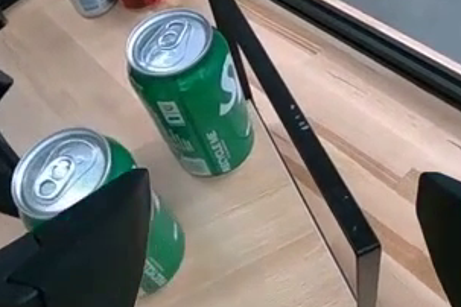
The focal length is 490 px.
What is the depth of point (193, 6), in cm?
57.3
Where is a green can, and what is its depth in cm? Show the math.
Pixel: (184, 81)
Edges: (151, 113), (234, 71)
Size in the image = √((234 − 151)² + (113 − 71)²) = 93 px
Real size ≈ 5.9 cm
Distance = focal length × real size ÷ size in the image = 490 × 5.9 ÷ 93 = 31.1 cm
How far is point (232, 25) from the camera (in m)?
0.282
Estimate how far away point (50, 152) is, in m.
0.259
